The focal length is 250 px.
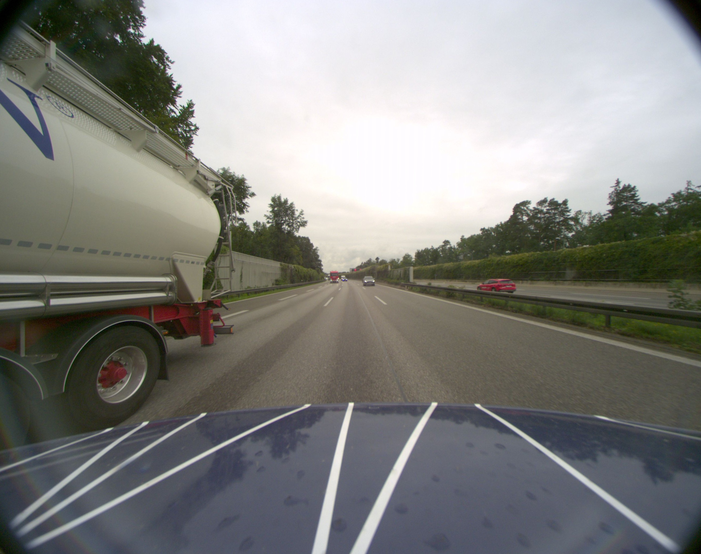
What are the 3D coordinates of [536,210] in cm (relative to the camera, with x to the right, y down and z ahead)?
(5492, -2047, 7318)

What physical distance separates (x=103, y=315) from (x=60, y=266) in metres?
0.62

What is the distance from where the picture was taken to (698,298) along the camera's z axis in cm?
1727

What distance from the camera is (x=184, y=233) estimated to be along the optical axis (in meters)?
3.81

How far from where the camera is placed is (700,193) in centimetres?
4978

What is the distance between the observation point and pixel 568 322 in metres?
7.20

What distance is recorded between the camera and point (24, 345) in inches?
92.0

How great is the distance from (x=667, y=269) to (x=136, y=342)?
35.1 metres

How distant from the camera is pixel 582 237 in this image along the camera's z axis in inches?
2614

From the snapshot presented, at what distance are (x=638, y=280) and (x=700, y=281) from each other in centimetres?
427

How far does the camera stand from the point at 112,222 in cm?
266

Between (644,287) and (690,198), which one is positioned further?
(690,198)

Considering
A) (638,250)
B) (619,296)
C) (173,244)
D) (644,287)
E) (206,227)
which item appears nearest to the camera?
(173,244)

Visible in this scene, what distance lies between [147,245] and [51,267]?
0.97 meters

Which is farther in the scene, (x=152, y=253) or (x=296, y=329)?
(x=296, y=329)

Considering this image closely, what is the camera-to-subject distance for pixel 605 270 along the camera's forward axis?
2652cm

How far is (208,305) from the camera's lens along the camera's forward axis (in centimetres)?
490

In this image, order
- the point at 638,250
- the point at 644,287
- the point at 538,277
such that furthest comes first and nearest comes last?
the point at 538,277, the point at 638,250, the point at 644,287

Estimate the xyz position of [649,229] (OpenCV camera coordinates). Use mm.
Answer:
(49861, -8381, 41190)

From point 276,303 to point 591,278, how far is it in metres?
34.6

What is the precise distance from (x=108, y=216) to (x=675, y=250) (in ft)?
114

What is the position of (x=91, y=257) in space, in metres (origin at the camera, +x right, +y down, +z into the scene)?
(-2.68, -0.23, 2.54)

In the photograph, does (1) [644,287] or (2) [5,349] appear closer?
(2) [5,349]
